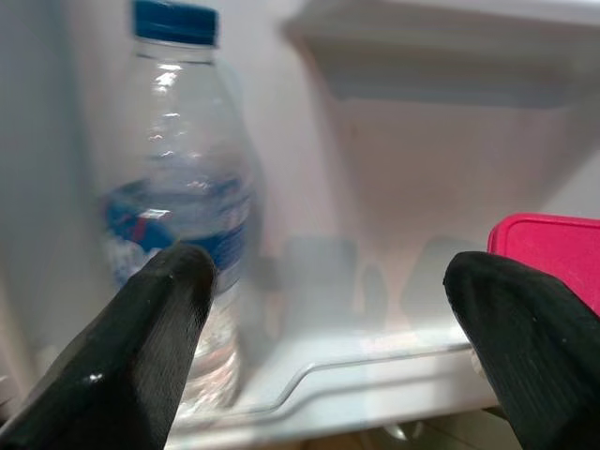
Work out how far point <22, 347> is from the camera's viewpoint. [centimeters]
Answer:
15.3 cm.
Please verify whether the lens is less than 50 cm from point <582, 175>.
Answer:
Yes.
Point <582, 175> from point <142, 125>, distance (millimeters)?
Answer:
252 mm.
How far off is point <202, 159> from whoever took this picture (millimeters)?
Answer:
149 mm.
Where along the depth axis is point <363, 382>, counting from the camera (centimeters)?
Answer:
23.4 cm.
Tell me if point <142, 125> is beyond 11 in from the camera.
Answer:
No.
